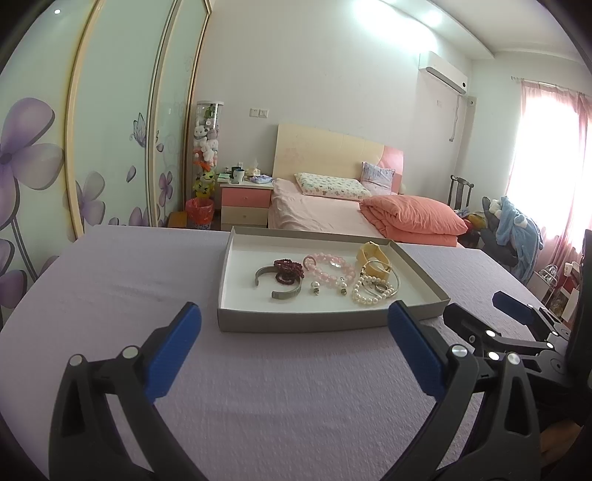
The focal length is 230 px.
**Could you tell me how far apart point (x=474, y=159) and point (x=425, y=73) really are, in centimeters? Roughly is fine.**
133

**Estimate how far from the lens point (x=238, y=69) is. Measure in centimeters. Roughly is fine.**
166

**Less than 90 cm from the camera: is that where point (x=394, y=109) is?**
No

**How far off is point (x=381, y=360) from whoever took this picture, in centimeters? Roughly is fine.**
22

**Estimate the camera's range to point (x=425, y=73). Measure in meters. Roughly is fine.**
1.92

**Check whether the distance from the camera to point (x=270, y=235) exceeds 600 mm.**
No

